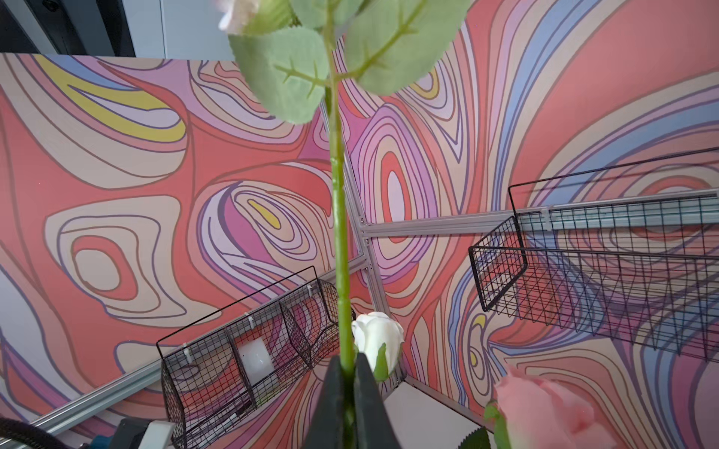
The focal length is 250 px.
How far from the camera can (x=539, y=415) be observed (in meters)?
0.141

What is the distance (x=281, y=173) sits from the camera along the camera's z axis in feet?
2.192

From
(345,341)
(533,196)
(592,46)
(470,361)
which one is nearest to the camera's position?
(345,341)

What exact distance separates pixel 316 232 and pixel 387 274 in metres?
0.250

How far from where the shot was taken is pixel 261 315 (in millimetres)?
588

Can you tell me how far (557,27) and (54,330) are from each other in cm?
91.3

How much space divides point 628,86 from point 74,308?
90.3 cm

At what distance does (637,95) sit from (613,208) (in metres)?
0.134

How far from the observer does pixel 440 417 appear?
62.8 centimetres

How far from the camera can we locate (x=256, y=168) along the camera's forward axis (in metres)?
0.633

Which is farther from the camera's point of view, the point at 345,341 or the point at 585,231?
the point at 585,231

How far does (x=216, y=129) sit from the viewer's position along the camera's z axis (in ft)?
1.929

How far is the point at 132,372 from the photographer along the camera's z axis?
1.559 ft

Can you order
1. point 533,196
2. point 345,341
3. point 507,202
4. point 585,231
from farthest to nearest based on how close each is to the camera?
point 507,202 → point 533,196 → point 585,231 → point 345,341

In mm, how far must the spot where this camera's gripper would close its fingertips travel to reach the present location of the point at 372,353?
170

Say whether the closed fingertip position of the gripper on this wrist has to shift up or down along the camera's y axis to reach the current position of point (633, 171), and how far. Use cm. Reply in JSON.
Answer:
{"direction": "up", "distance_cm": 11.5}

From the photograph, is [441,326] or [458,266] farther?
[441,326]

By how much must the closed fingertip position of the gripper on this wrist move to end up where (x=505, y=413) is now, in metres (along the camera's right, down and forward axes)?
(0.101, 0.060, 0.062)

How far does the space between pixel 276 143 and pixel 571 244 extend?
648 mm

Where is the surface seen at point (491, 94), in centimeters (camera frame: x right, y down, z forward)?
(25.7, -21.2, 43.6)

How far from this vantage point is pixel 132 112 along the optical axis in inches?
19.77

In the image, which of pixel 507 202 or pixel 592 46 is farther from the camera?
pixel 507 202

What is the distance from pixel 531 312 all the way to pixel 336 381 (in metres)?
0.545

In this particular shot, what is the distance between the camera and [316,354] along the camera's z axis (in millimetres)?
692

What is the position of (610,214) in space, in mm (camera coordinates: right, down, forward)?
(341, -12, 321)

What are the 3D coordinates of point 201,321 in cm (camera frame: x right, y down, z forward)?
(-31.2, 19.9, 54.7)

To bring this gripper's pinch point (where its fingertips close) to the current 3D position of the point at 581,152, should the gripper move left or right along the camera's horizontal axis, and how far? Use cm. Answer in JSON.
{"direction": "right", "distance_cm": 34.7}
